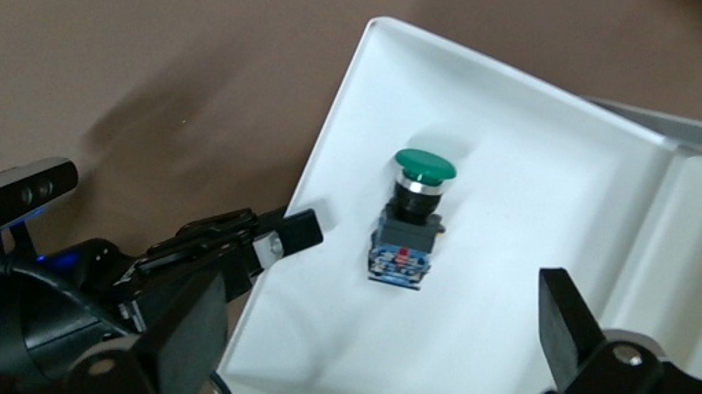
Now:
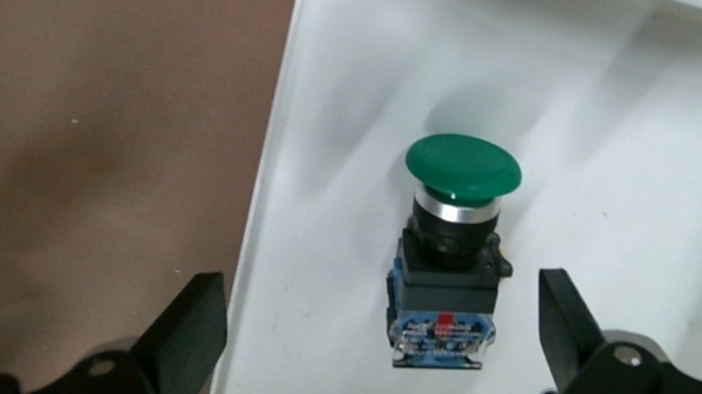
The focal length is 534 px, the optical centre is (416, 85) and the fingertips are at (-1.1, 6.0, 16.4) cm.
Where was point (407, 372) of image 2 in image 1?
[376, 284]
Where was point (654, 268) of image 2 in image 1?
[537, 258]
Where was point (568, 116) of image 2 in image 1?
[490, 152]
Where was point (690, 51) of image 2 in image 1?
[565, 127]
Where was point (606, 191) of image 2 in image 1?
[510, 201]
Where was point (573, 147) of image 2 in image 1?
[490, 171]
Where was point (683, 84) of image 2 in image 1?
[558, 143]
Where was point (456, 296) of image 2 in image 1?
[411, 239]
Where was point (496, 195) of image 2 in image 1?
[442, 179]
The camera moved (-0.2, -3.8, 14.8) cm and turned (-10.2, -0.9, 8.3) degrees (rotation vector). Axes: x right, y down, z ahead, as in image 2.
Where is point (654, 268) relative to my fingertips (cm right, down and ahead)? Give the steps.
Match in image 1: (537, 258)
Lens distortion: small
Corrected for the turn = (537, 258) rotated by (10.2, 0.9, -8.3) degrees = (557, 140)
Shift in y = 140 - 268 = -128 px
Pixels from centre = 140 - 85 = 55 px
Depth = (focal length · move down - pixels from centre · move ahead) / shift = (534 · (-3.8) - 55 · 14.8) / (-128) = (-2029.2 - 814) / (-128) = -2843.2 / (-128) = 22.2 cm
Right of the camera = (x - centre x) · depth / focal length = (654 - 416) · 22.2 / 534 = 9.9 cm
Down from the camera = (y - centre y) · depth / focal length = (268 - 85) · 22.2 / 534 = 7.6 cm
Offset = (right, down, depth) - fingertips = (9.9, 7.6, 22.2) - (-1.1, 6.0, 16.4) = (11.0, 1.6, 5.8) cm
Would closing now pinch that exact spot? no
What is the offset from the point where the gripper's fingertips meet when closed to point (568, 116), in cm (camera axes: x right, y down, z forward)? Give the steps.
Match in image 1: (490, 152)
Lens distortion: small
Corrected for the turn = (490, 152) rotated by (10.2, 0.9, -8.3) degrees = (500, 45)
Shift in y = 45 - 116 = -71 px
Pixels from centre = 45 - 85 = -40 px
Depth = (focal length · move down - pixels from centre · move ahead) / shift = (534 · (-3.8) - (-40) · 14.8) / (-71) = (-2029.2 - (-592)) / (-71) = -1437.2 / (-71) = 20.2 cm
Right of the camera = (x - centre x) · depth / focal length = (568 - 416) · 20.2 / 534 = 5.7 cm
Down from the camera = (y - centre y) · depth / focal length = (116 - 85) · 20.2 / 534 = 1.2 cm
Offset = (right, down, depth) - fingertips = (5.7, 1.2, 20.2) - (-1.1, 6.0, 16.4) = (6.8, -4.8, 3.8) cm
Would closing now pinch that exact spot? no
